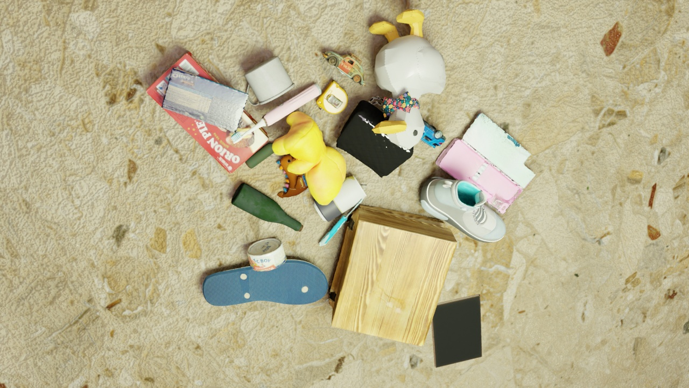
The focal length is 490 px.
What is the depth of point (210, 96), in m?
0.954
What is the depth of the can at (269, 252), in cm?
114.3
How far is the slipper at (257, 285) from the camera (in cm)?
118.5
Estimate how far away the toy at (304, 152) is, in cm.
105.6
